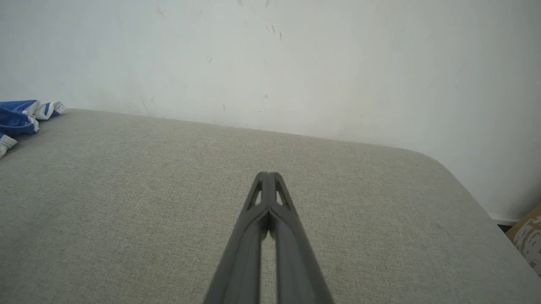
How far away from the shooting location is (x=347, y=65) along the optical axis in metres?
0.500

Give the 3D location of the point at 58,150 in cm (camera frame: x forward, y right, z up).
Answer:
(35.7, -37.4, 0.0)

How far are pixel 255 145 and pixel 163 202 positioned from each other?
0.664 feet

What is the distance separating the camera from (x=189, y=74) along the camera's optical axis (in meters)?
0.576

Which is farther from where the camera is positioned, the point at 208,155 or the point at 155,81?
the point at 155,81

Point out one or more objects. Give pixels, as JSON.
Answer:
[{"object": "garment", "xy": [19, 116]}]

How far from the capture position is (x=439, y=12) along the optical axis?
1.350 feet

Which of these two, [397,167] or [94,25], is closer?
[397,167]

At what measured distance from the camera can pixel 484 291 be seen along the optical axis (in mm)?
220

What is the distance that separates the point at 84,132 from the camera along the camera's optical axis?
1.363ft

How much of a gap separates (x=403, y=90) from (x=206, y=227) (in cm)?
54.0

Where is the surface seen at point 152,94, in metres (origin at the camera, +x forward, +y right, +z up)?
(0.631, -0.355, 0.169)

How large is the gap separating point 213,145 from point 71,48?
0.576m

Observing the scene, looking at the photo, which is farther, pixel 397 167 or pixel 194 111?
pixel 194 111

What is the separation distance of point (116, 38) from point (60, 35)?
0.615ft

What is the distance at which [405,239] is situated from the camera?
266 millimetres

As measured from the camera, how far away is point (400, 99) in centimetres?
52.5

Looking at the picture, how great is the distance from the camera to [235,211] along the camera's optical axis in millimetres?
275
